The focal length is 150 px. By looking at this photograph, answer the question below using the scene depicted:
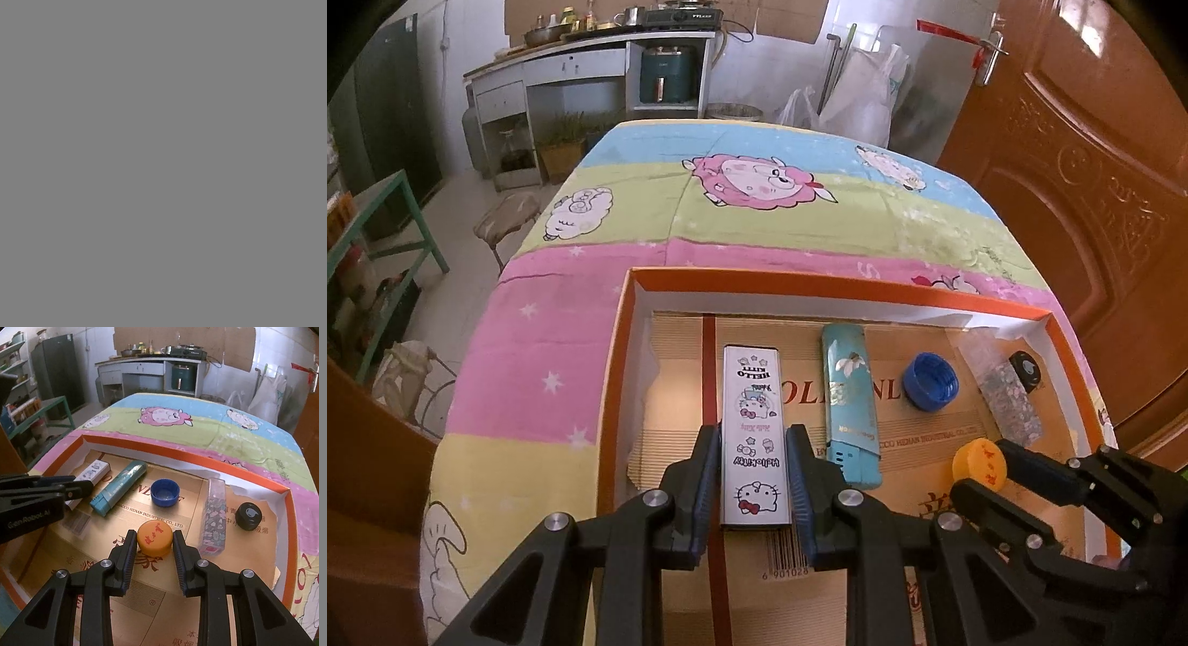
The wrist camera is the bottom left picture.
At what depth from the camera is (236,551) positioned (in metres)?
0.121

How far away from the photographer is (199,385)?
4.162 ft

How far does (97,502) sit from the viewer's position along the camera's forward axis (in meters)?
0.145

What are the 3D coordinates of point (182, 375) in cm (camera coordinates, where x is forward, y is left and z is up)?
(120.6, -23.4, 111.9)

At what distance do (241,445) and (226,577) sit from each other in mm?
244

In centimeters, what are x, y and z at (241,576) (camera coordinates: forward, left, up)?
(5.9, -4.3, -4.6)

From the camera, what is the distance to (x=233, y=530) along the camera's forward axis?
13.6cm

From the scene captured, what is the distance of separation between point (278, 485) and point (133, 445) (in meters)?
0.187

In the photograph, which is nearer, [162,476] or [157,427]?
[162,476]

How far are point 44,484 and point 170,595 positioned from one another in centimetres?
16.4

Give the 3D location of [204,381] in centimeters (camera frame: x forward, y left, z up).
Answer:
(138.0, -52.3, 121.6)

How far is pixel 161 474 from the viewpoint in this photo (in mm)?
186

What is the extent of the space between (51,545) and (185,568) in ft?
0.467

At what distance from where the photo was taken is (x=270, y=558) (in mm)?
110

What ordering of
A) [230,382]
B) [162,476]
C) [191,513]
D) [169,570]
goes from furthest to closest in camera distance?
[230,382] → [162,476] → [191,513] → [169,570]

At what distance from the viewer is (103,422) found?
29.6cm

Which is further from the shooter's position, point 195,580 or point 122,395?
point 122,395

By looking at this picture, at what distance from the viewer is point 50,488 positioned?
10.2 cm

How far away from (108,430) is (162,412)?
0.421 feet

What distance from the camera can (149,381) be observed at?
151.8 centimetres

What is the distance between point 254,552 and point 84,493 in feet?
0.605

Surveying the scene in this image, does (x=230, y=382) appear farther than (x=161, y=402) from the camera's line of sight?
Yes

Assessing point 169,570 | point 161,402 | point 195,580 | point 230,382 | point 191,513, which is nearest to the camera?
point 195,580
